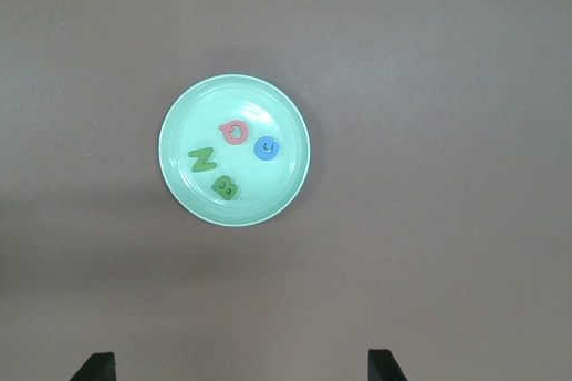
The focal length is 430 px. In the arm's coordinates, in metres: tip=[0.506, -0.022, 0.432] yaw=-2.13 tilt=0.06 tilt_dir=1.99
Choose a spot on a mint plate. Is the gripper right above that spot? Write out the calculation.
Mint plate: pixel (268, 197)
Going straight down, the gripper lands at: (269, 194)
Gap right in the picture ~ -0.002 m
Gap up in the picture ~ -0.004 m
Picture right, in the arm's axes = (cos(yaw), sin(yaw)) = (cos(-2.13), sin(-2.13)) = (-0.531, -0.848)
Picture up, in the arm's axes = (-sin(yaw), cos(yaw)) = (0.848, -0.531)
Move = gap right * picture right + gap up * picture up = -0.002 * (-0.531, -0.848) + (-0.004) * (0.848, -0.531) = (-0.002, 0.004) m
Goal = tip + move = (0.506, -0.022) + (-0.002, 0.004) = (0.504, -0.018) m
Distance to move = sqrt((-0.002)**2 + 0.004**2) = 0.004 m
Lined up (within 0.02 m)? 0.004 < 0.02, so yes
